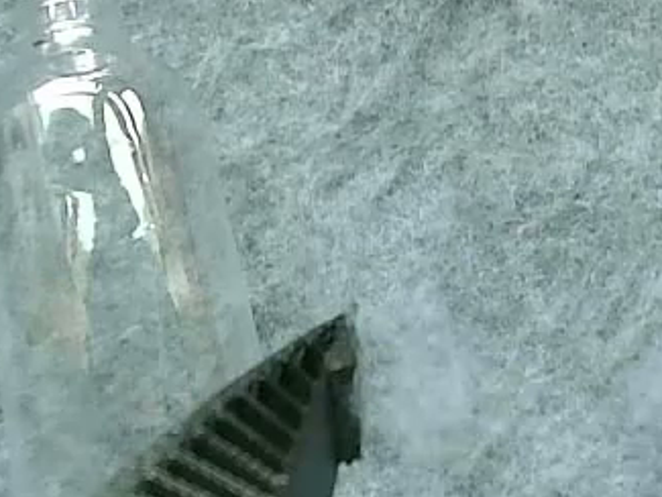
Give the 3D distance separating the point at (390, 416) and the point at (579, 53).
A) 2 in
B) 3 in
C) 6 in
D) 10 in
Answer:
B
Give the 3D distance separating the point at (184, 467) and the point at (74, 383).
A) 3 in
B) 7 in
Answer:
A
Give the 3D distance separating the point at (394, 341) and the point at (51, 278).
A) 1 in
B) 3 in
C) 2 in
Answer:
B
What's the z-distance of the point at (184, 467) from the camera?
A) 4 in
B) 3 in
C) 2 in
D) 1 in
Answer:
A
From where this photo was taken, how far away is the point at (394, 341)?
A) 7 in
B) 3 in
C) 4 in
D) 2 in
Answer:
A
Give the depth of the point at (438, 231) relative to the camera.
A) 7 in
B) 3 in
Answer:
A
The point at (51, 278) — depth?
A) 15 in
B) 7 in
C) 5 in
D) 10 in
Answer:
B
